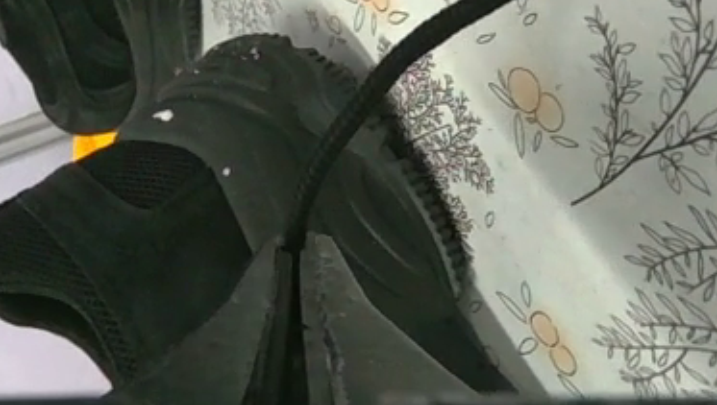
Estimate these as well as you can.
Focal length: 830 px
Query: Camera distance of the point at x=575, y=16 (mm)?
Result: Roughly 150 mm.
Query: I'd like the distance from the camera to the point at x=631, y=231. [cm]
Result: Roughly 16.1 cm.
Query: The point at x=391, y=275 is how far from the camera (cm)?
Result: Roughly 20.5 cm.
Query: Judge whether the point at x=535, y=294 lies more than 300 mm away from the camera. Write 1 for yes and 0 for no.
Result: 0
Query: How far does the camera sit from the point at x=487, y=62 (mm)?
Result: Roughly 179 mm.
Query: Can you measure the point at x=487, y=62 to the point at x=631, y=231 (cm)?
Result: Roughly 4.6 cm.
